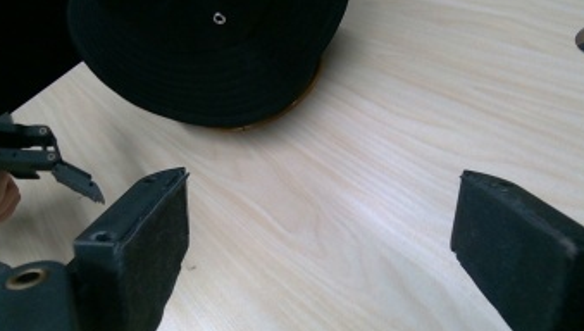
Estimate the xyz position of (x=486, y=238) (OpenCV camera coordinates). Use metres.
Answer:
(0.044, 0.017, 0.086)

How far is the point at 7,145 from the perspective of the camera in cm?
27.7

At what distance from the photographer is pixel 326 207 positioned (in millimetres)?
288

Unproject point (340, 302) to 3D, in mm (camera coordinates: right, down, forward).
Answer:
(31, 89, 244)

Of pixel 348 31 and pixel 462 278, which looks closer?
pixel 462 278

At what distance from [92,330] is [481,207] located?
0.085 meters

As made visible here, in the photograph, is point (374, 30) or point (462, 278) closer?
point (462, 278)

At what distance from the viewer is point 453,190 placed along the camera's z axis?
266mm

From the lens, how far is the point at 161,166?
1.214ft

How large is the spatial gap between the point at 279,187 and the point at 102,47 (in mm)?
198

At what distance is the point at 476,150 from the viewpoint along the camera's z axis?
279 mm

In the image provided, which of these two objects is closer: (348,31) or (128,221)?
(128,221)

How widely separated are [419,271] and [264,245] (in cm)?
11.1

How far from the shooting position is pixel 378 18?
1.326 feet

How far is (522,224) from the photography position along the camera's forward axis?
0.075 m

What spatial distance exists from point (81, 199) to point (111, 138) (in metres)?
0.079

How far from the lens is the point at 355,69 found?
0.368 metres
